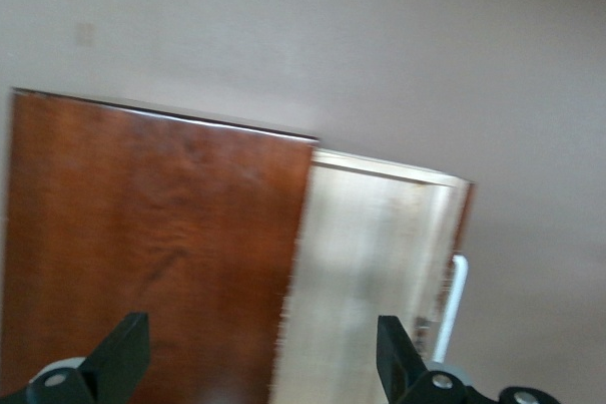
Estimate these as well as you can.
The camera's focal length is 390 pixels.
- remaining TCP advance to the box at x=156, y=253 (inches): 6.8
- the box at x=156, y=253 horizontal side vs hand: left
